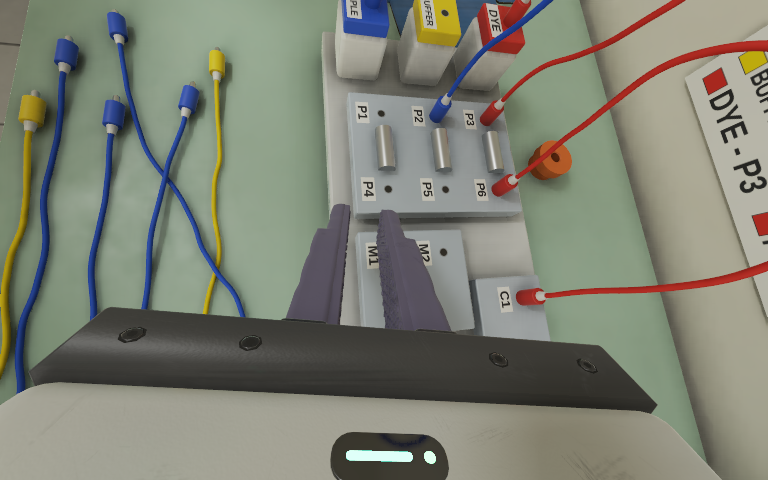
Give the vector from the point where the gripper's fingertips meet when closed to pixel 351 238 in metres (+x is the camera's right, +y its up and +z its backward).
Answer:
(-0.015, -0.010, -0.066)

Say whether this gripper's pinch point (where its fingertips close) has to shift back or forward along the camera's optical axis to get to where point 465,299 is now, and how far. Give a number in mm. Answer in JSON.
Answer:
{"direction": "forward", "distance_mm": 58}

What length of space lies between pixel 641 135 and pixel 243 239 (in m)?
0.504

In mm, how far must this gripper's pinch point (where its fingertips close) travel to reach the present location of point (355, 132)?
113

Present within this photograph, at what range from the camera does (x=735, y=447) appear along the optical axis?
32.4 centimetres

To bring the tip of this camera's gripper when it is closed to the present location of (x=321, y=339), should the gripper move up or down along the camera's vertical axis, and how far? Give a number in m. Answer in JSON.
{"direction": "down", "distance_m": 0.035}

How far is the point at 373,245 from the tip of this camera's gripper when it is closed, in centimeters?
5.3

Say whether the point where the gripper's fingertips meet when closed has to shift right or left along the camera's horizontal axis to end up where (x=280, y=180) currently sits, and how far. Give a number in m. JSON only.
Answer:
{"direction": "left", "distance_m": 0.088}

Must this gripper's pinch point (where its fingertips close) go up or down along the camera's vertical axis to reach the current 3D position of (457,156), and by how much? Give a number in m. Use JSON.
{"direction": "up", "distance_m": 0.070}

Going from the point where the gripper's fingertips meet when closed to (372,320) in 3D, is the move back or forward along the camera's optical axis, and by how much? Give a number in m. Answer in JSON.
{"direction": "forward", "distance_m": 0.036}

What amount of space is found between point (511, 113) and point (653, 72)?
0.772 feet

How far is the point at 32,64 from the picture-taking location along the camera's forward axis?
0.277 meters

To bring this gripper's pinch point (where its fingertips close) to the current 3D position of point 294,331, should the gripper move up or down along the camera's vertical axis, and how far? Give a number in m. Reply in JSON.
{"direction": "down", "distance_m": 0.033}

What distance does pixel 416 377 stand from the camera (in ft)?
0.218

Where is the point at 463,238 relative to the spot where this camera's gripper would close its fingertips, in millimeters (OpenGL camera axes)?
(91, -10, -91)

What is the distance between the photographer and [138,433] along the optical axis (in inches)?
1.86

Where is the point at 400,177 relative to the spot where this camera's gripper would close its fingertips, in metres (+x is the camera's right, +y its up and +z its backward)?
(0.029, 0.046, -0.071)

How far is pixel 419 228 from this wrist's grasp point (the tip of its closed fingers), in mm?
96

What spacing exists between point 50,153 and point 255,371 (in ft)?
1.115

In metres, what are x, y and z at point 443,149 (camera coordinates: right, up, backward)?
(0.055, 0.084, -0.284)
